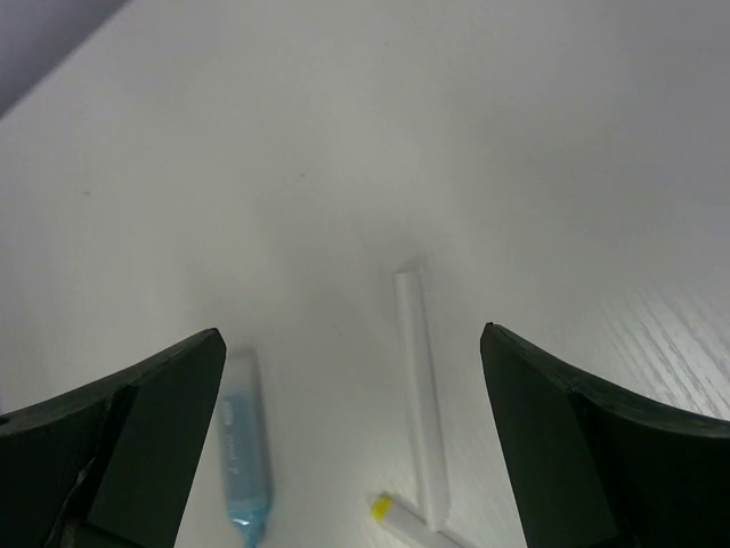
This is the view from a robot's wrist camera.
**Question:** Along the viewing direction, how far away is the point at x=256, y=54? A rough figure will do.
**Answer:** 27 centimetres, roughly.

**Question:** how far is the point at x=684, y=193 from the point at x=256, y=54 in real life
A rough figure will do.
**Answer:** Straight line: 24 centimetres.

**Question:** How far from the point at x=311, y=171 is the point at x=651, y=125? A rough figure will do.
**Answer:** I'd say 17 centimetres.

